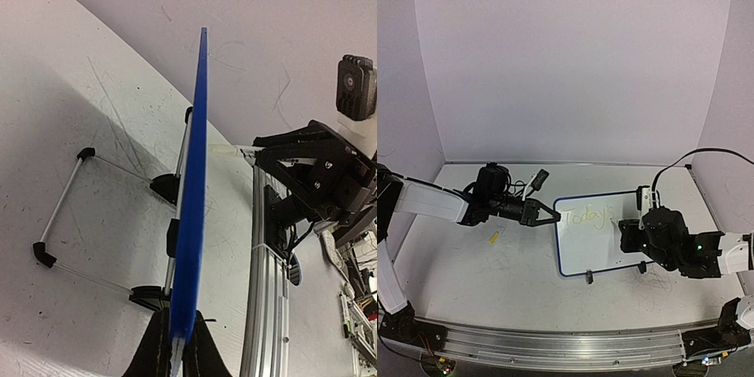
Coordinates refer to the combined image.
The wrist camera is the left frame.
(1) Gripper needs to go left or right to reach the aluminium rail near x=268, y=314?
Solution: right
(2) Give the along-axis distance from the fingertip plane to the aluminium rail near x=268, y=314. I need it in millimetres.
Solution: 195
